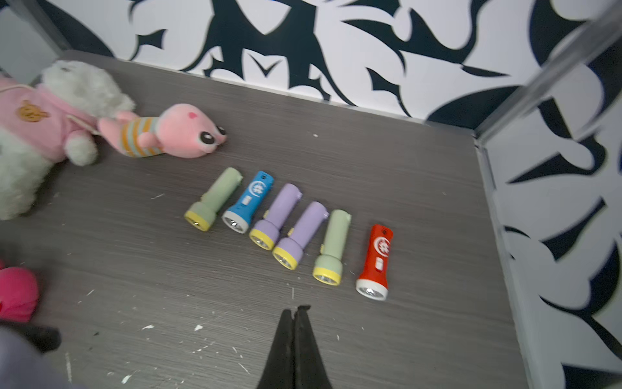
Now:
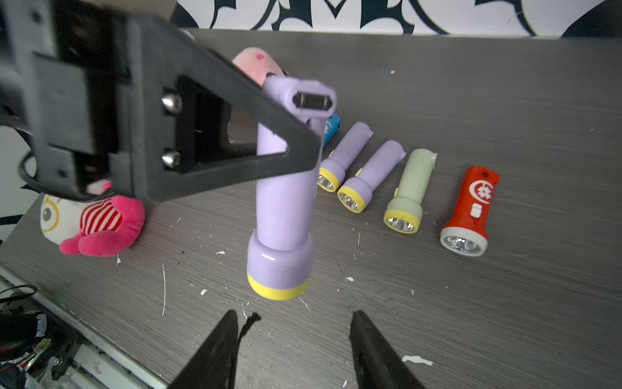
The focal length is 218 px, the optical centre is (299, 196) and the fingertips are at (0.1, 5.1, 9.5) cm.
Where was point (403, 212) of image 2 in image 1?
[328, 270]
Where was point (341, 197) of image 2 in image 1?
[276, 256]
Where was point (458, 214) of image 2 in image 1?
[367, 267]
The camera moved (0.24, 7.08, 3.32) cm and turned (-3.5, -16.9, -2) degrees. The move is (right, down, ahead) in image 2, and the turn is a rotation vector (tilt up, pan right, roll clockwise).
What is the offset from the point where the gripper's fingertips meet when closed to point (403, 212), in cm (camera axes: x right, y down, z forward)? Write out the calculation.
In image 1: (328, 270)
Lens distortion: small, but non-square pixels can throw off triangulation
Depth ~ 28.4 cm
Right of the camera = (x - centre x) * depth / focal length = (403 - 299) * 28.4 / 218 = 13.5 cm
Down from the camera = (y - centre y) * depth / focal length = (212 - 196) * 28.4 / 218 = 2.1 cm
From the fingertips = (right, down, depth) - fingertips = (13.5, 2.1, 28.4) - (0.1, 5.1, 9.5) = (13.4, -3.0, 18.9) cm
If I closed now, would that point be between the fingertips? no
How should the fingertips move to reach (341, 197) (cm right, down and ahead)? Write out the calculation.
In image 1: (276, 256)
Lens distortion: small, but non-square pixels can throw off triangulation
Depth ~ 33.6 cm
Right of the camera = (x - centre x) * depth / focal length = (341 - 299) * 33.6 / 218 = 6.5 cm
Down from the camera = (y - centre y) * depth / focal length = (197 - 196) * 33.6 / 218 = 0.2 cm
From the fingertips = (right, down, depth) - fingertips = (6.5, 0.2, 33.6) - (0.1, 5.1, 9.5) = (6.4, -4.9, 24.1) cm
If I closed now, would that point be between the fingertips? no
